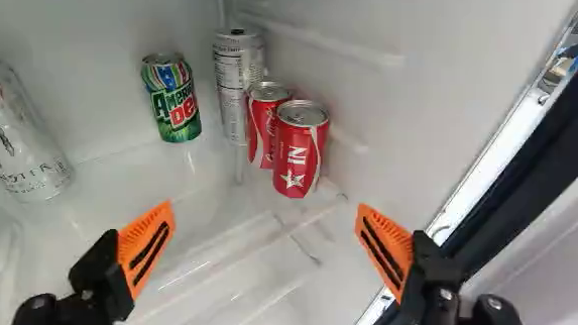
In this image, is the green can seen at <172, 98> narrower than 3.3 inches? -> yes
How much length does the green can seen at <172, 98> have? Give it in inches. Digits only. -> 5.0
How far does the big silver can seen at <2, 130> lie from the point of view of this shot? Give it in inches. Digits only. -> 8.8
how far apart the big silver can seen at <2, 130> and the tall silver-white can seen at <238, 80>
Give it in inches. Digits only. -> 9.6
